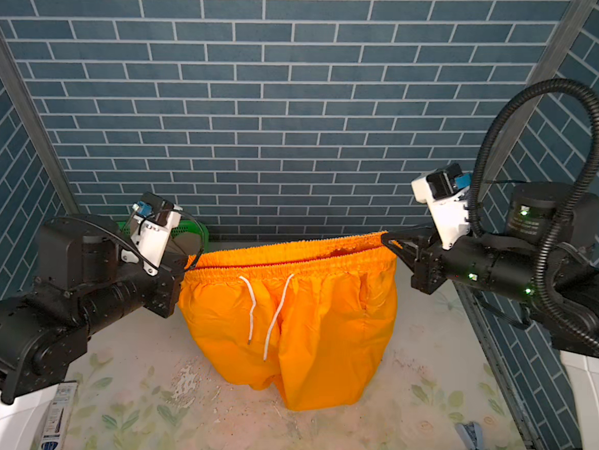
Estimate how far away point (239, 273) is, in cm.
56.1
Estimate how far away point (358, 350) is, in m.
0.840
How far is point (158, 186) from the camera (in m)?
1.113
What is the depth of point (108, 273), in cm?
38.4
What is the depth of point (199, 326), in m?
0.672
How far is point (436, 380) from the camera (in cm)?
93.2
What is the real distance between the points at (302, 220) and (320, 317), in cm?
65.3
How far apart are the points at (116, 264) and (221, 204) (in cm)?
81.5
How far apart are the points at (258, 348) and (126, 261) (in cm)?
32.9
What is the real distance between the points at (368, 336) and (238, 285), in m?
0.338
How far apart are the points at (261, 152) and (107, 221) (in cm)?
72.5
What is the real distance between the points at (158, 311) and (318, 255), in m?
0.256
